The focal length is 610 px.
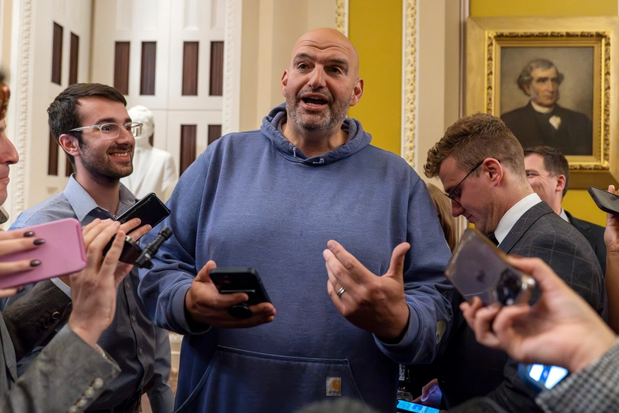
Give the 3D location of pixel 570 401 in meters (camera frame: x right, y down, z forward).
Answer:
(0.44, 0.33, 1.03)

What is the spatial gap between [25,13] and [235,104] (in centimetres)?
185

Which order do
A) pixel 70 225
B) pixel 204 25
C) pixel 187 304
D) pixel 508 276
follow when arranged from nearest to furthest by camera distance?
1. pixel 508 276
2. pixel 70 225
3. pixel 187 304
4. pixel 204 25

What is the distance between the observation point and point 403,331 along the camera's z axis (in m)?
1.64

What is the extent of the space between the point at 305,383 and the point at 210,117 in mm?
4489

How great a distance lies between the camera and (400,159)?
2055 mm

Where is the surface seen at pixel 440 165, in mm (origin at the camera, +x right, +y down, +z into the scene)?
(501, -155, 2338)

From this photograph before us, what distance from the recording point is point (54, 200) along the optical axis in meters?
2.44

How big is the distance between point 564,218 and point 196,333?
3572 millimetres

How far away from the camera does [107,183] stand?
260 cm

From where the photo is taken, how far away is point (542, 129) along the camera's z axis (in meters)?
5.32

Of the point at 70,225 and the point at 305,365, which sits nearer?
the point at 70,225

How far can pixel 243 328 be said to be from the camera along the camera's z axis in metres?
1.64

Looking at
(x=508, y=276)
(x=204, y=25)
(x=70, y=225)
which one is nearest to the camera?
(x=508, y=276)

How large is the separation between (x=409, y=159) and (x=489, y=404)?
437cm

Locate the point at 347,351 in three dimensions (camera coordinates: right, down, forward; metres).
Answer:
(0.11, 0.42, 1.79)

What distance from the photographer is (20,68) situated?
505cm

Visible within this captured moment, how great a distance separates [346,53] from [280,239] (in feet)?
2.25

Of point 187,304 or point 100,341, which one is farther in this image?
point 100,341

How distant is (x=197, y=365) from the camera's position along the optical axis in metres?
1.84

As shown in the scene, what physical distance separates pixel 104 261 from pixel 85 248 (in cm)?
5

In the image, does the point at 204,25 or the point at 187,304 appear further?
the point at 204,25

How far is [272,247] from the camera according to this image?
1828 mm
